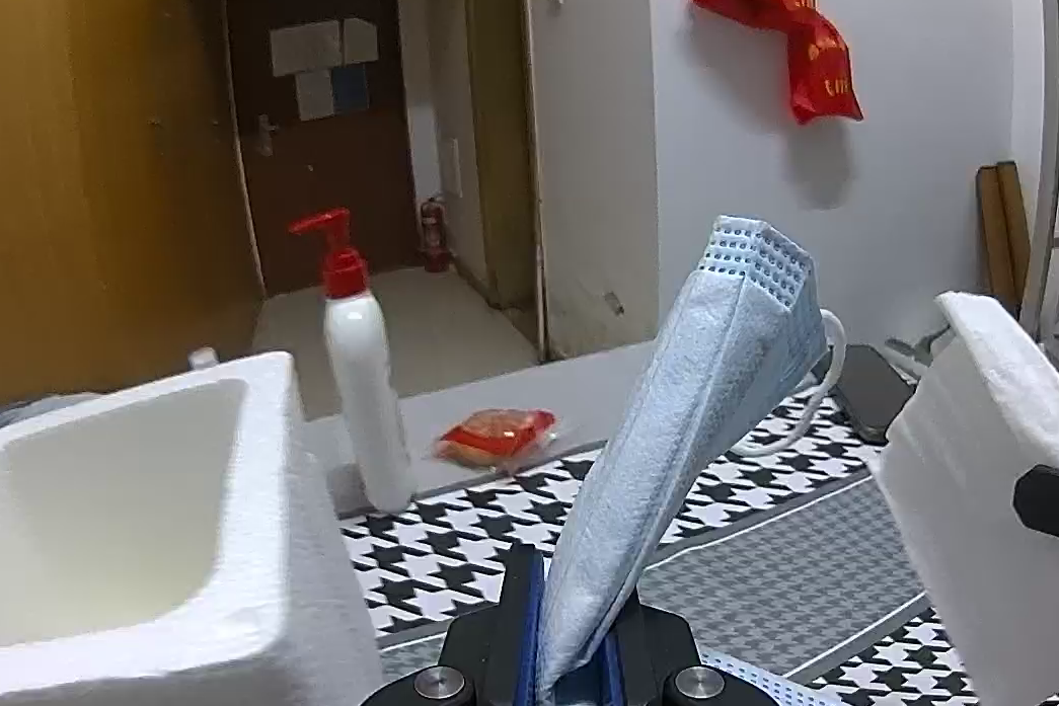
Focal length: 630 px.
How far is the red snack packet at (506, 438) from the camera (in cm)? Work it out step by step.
Physical span ≈ 8.3 cm
Opposite edges: (438, 440), (548, 438)
Span in pixels = √((548 − 438)² + (440 − 438)²) = 110 px
Distance from the camera = focal length × physical span ÷ span in pixels = 630 × 8.3 ÷ 110 = 47.5 cm
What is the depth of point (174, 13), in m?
1.691
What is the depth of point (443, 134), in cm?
329.4
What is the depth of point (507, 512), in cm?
40.7
